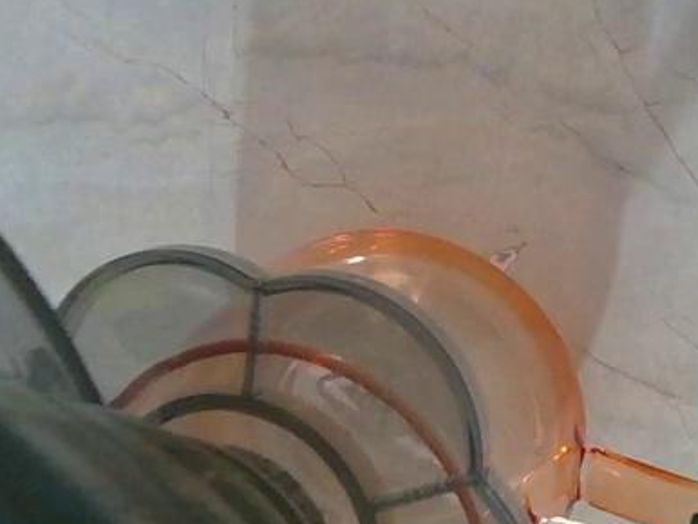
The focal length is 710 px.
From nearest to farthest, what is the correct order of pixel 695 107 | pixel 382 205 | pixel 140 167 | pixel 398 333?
pixel 398 333 → pixel 695 107 → pixel 382 205 → pixel 140 167

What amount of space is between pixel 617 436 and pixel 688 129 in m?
0.08

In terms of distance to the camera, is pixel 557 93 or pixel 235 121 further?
pixel 235 121

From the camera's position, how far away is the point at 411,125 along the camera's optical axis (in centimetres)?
19.2

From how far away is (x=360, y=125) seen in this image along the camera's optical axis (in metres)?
0.20

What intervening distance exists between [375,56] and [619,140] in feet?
0.22

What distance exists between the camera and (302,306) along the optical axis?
0.11 metres

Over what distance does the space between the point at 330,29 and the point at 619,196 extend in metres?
0.09

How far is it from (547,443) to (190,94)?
14.0 cm

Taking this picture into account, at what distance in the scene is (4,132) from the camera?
23.3 cm

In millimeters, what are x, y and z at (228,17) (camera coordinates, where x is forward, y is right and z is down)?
(206, -33, -69)

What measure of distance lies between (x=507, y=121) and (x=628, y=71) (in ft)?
0.11

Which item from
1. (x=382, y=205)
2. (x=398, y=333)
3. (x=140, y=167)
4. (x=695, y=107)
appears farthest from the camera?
(x=140, y=167)

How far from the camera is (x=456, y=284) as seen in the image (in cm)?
19.0

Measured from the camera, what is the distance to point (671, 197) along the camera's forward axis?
0.565ft

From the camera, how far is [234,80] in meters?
0.21

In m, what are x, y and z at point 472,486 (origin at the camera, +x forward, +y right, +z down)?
(0.102, 0.018, 0.033)

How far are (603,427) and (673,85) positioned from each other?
9.0cm

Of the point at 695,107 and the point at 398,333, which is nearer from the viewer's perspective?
the point at 398,333

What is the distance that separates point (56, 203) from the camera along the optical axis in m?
0.23

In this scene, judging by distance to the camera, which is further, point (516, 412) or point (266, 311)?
point (516, 412)

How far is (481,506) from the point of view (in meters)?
0.10

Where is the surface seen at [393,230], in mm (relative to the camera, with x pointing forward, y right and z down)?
(196, 13, -9)
